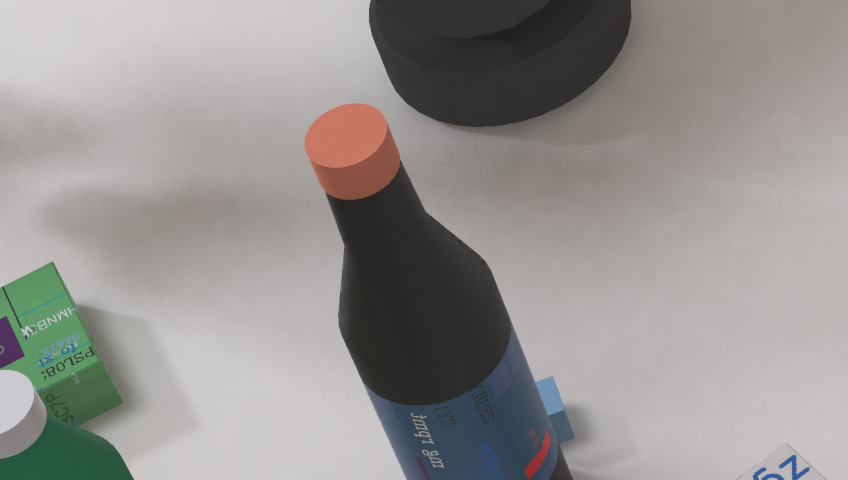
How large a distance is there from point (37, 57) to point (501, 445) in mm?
425

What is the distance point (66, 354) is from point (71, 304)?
0.028 m

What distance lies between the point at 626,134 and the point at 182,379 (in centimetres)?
21.9

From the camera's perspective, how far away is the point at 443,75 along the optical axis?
1456 millimetres

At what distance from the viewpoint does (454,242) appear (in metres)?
1.213

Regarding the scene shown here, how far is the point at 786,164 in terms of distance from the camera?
1.415 meters

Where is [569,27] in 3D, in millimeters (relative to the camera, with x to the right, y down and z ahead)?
(63, -92, 1452)

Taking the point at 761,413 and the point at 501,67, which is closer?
the point at 761,413

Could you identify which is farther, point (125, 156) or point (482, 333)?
point (125, 156)

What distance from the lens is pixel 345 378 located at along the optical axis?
4.602ft

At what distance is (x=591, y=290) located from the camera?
1398 millimetres

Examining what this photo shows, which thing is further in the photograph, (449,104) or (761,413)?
(449,104)

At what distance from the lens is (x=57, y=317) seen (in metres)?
1.428

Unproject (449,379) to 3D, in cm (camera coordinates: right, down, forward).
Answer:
(0.9, 5.1, 122.0)

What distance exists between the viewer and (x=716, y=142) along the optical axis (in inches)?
56.44

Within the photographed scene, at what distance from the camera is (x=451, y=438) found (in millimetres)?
1244
